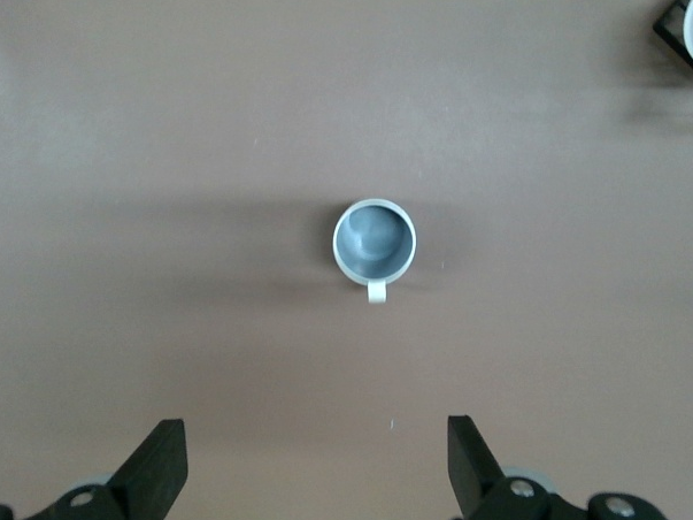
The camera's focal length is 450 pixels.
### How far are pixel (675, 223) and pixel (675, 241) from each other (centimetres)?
around 2 centimetres

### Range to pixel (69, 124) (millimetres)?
around 523 millimetres

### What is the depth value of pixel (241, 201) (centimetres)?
around 53 centimetres

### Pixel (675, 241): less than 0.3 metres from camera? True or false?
false

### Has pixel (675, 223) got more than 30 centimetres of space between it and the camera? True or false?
true

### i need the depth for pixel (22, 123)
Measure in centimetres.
around 53 centimetres

